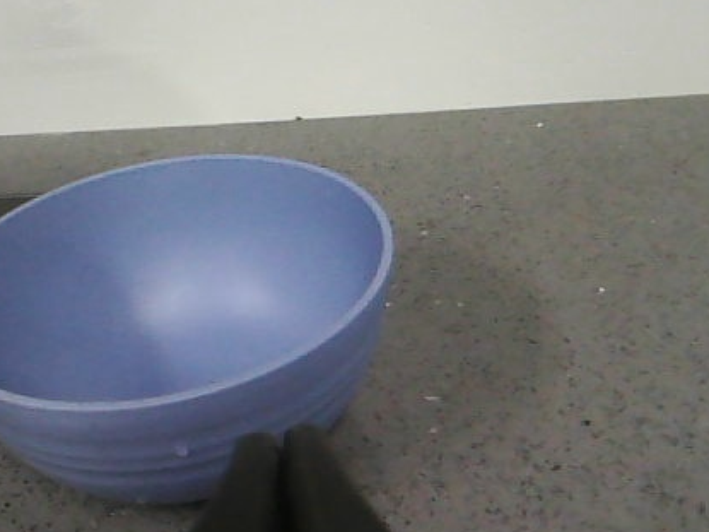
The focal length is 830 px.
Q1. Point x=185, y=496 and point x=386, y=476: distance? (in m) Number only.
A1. 0.07

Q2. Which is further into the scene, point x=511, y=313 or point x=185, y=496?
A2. point x=511, y=313

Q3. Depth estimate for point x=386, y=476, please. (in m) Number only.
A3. 0.28

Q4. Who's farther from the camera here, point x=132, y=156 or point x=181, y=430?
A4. point x=132, y=156

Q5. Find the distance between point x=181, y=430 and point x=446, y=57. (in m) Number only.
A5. 0.39

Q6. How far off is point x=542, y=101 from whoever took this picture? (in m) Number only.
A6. 0.56

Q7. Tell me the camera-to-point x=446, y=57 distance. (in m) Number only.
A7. 0.54

